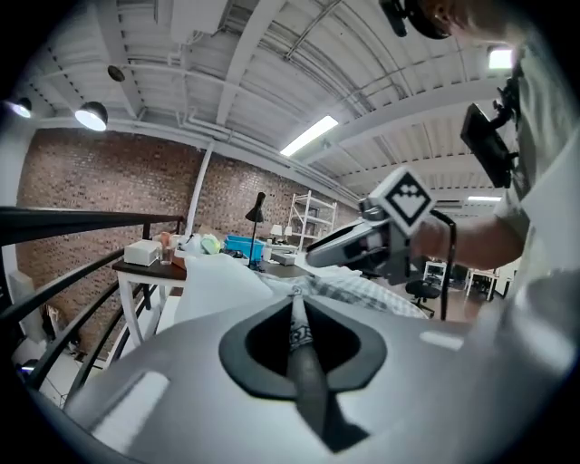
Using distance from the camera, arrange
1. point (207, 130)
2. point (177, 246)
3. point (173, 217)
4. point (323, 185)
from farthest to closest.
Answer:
point (323, 185) → point (207, 130) → point (173, 217) → point (177, 246)

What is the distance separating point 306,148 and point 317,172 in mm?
665

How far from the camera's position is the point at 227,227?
8.710 feet

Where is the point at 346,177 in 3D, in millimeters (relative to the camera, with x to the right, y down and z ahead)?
(1557, -1532, 3785)

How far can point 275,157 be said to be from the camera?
2.788 metres

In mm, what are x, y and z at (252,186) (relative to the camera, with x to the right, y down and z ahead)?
(-922, -946, 2901)

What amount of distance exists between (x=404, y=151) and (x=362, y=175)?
131.9cm

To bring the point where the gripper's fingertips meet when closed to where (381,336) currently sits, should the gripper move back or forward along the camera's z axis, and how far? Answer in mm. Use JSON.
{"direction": "back", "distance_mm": 56}

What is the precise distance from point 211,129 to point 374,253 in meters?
3.073

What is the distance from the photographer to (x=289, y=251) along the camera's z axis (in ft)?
8.849

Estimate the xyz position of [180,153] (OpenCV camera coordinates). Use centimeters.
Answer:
(-222.0, -147.8, 204.1)

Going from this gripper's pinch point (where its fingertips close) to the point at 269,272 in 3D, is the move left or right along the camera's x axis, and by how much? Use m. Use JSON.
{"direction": "left", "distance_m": 0.171}

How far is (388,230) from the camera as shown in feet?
0.519

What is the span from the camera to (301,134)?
1.689 metres

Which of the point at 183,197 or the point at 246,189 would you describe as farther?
the point at 246,189

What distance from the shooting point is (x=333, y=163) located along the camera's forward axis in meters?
3.317

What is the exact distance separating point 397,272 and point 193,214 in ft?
9.272

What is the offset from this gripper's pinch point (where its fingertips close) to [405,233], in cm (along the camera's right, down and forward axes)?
(12.7, -4.8, 3.0)

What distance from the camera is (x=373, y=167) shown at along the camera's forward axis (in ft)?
9.923

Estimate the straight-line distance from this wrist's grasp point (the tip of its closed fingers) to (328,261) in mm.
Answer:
96

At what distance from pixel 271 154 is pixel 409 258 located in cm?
308.8

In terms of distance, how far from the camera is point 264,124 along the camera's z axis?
224.8 centimetres

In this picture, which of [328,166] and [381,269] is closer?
[381,269]

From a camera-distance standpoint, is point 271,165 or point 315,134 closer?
point 315,134

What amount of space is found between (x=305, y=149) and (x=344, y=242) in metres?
3.185

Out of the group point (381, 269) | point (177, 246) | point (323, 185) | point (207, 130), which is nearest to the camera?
point (381, 269)

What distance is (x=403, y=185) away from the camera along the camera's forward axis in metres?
0.138
